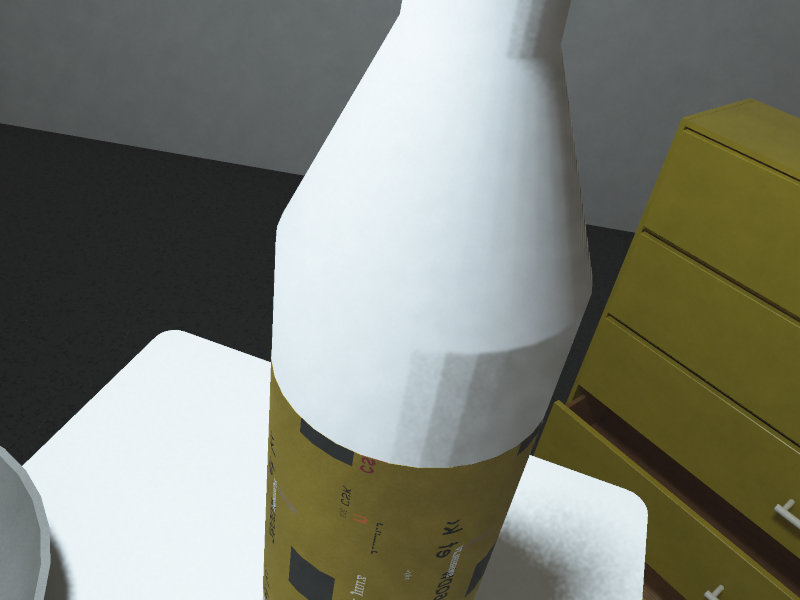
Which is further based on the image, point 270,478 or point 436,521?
point 270,478

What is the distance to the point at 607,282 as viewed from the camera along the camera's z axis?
2.169 metres

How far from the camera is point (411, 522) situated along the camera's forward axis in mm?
172

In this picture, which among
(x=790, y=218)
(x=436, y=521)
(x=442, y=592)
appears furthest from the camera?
(x=790, y=218)

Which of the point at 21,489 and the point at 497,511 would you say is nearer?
the point at 497,511

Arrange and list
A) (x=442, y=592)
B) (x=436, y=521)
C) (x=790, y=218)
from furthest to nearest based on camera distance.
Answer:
(x=790, y=218)
(x=442, y=592)
(x=436, y=521)

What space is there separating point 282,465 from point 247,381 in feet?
0.659

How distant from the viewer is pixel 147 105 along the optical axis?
233.8 centimetres

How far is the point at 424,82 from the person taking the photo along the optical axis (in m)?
0.127

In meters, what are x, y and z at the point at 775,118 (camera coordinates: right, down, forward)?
(0.549, -0.265, 1.018)

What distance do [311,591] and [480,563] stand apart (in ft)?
0.164

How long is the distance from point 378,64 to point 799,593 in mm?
1345

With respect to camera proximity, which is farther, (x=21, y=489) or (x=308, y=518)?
(x=21, y=489)

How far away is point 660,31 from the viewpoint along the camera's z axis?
2.041 m

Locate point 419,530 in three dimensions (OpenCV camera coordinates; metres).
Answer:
(0.005, 0.058, 0.174)

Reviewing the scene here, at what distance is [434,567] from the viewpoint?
7.37 inches

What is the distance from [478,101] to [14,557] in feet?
0.797

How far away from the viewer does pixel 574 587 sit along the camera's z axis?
30.8 centimetres

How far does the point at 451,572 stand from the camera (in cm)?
19.3

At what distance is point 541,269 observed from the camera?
5.49 inches

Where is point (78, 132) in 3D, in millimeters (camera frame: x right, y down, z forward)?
(-1119, -583, 2424)

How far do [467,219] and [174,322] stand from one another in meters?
1.718

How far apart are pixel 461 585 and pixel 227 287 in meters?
1.756
